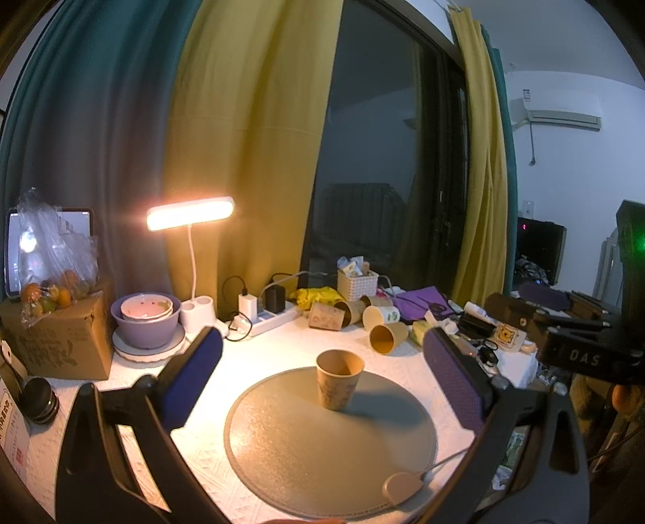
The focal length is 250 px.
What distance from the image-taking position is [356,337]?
593 mm

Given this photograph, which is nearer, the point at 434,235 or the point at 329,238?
the point at 329,238

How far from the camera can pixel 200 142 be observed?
42.2 centimetres

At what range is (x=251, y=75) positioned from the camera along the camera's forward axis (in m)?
0.472

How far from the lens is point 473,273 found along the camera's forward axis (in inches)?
43.25

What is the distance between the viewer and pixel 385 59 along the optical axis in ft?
3.245

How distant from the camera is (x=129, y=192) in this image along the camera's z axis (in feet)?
1.298

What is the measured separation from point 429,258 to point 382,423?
107.0 cm

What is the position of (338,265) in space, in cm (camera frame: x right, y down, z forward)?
(5.4, 1.7, 74.9)

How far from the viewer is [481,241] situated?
1.061 meters

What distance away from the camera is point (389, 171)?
1.162 m

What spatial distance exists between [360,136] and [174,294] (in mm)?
954

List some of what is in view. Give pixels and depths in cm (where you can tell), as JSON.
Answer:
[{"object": "round grey mat", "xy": [323, 448], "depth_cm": 26.6}, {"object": "brown paper cup", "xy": [338, 378], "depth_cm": 31.7}, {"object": "cardboard box", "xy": [53, 343]}]

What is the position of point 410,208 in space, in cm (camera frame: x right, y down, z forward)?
(50.4, -29.0, 130.7)

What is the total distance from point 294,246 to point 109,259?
48.8 centimetres

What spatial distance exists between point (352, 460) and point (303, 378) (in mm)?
199

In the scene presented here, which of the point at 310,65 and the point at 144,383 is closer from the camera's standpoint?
the point at 144,383

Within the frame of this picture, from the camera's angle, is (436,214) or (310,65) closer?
(310,65)
